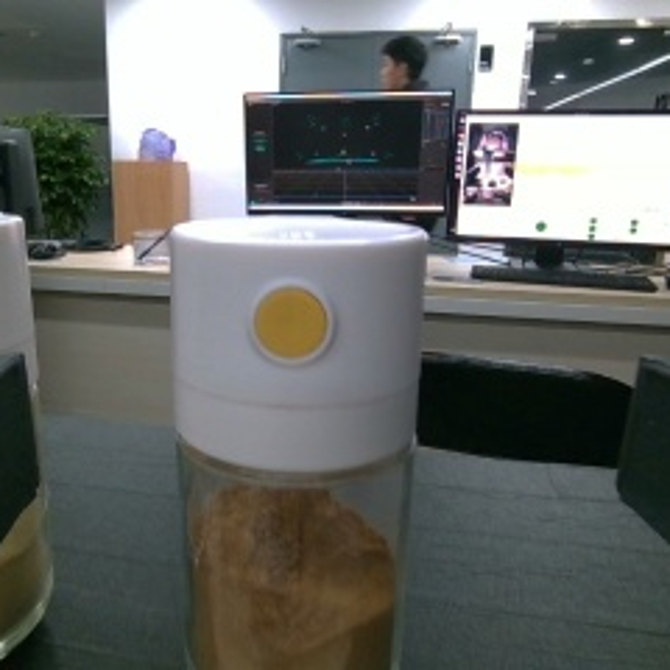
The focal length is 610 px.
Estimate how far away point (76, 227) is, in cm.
452.7
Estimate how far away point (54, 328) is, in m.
1.701
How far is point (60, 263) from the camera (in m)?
1.709
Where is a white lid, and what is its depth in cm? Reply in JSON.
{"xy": [297, 286], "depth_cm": 11.5}
